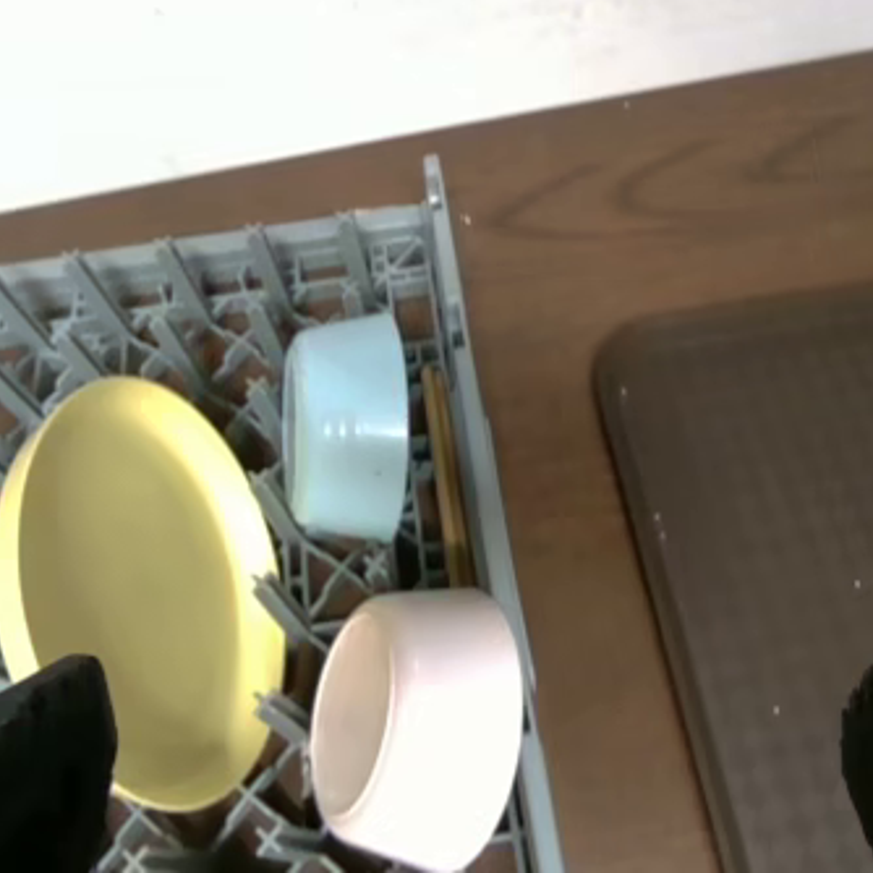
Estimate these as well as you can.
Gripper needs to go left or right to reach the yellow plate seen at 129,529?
left
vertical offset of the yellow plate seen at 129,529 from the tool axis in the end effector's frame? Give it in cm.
down: 14.8 cm
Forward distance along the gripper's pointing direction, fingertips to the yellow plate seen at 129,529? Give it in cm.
24.9 cm
